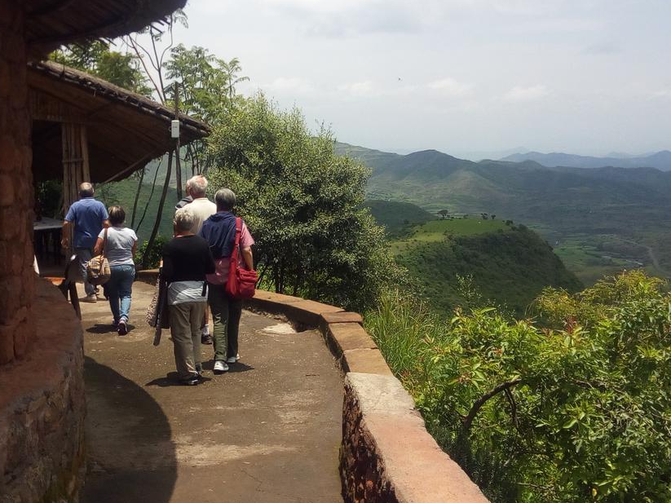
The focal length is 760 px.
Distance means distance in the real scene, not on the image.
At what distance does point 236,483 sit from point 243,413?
141 centimetres

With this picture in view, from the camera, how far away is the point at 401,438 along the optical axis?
4.02 meters

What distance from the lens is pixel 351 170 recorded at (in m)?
17.0

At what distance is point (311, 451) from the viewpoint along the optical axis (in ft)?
18.1

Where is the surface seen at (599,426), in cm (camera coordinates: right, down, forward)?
(164, 109, 490)

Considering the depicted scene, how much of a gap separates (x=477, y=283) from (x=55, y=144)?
1132 inches

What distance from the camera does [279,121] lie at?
17.6 meters

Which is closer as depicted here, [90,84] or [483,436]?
[483,436]

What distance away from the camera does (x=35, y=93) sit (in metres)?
12.1

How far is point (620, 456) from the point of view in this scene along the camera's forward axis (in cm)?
497

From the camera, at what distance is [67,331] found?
5097mm

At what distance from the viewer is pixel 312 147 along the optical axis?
17086mm

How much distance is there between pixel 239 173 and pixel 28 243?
1249 cm

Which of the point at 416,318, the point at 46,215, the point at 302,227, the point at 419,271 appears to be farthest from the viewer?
the point at 419,271

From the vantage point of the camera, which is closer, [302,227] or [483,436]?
[483,436]

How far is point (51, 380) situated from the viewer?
3.98 metres

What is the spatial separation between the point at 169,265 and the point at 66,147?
24.7 ft

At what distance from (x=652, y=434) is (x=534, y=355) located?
84 cm

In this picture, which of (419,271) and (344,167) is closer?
(344,167)

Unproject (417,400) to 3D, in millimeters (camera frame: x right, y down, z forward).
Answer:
(620, 1145, 5911)

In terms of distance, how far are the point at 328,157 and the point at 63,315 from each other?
11790 millimetres

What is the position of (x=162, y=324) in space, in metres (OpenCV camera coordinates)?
(-1.58, 0.66, 6.84)

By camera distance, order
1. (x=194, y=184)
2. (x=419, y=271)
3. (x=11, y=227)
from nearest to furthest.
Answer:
(x=11, y=227) → (x=194, y=184) → (x=419, y=271)
